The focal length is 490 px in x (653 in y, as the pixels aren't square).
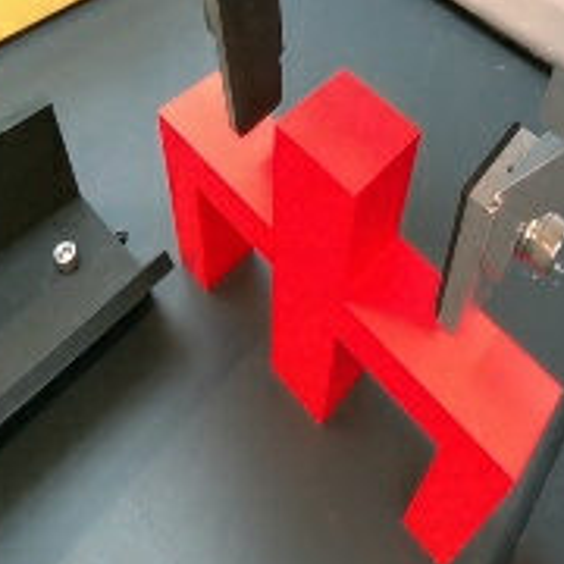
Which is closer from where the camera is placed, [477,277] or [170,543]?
[477,277]

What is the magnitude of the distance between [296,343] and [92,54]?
0.219 m

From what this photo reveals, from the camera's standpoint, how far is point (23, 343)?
0.212m

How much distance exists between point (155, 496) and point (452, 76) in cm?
26.8

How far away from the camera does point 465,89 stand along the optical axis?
1.040 ft

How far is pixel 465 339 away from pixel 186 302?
13.3cm

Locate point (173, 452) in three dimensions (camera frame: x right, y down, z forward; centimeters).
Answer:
(-4.3, 5.1, 19.7)

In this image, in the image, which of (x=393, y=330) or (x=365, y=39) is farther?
(x=365, y=39)

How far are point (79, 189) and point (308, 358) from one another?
15.1cm

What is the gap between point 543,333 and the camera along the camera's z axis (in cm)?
22.8

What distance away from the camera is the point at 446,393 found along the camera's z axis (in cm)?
13.7

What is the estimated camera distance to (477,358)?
5.58 inches

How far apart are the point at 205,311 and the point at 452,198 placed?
0.144m

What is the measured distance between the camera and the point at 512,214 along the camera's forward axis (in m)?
0.104

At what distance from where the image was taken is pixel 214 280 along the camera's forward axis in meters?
0.235

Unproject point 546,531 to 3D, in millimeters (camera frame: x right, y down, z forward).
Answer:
(96, 68, 168)

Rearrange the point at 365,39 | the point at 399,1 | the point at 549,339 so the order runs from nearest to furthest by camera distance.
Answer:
the point at 549,339 < the point at 365,39 < the point at 399,1

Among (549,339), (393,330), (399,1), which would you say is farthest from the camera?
(399,1)

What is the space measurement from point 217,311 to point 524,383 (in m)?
0.137

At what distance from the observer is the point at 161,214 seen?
10.14 inches

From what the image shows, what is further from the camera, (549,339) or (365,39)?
(365,39)

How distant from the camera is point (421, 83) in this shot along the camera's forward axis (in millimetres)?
318

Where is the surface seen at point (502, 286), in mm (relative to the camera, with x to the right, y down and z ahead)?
(112, 2, 241)
